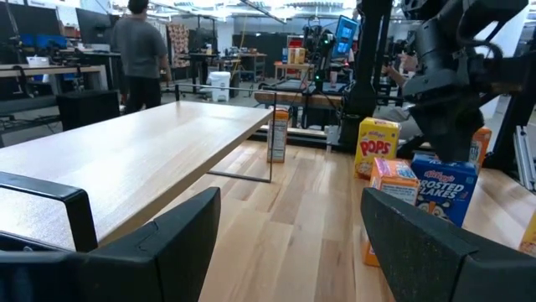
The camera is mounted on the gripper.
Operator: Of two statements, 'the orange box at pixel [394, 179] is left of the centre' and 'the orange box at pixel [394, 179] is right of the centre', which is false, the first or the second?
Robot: The first
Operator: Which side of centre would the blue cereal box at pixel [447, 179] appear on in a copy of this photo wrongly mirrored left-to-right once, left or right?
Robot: Left
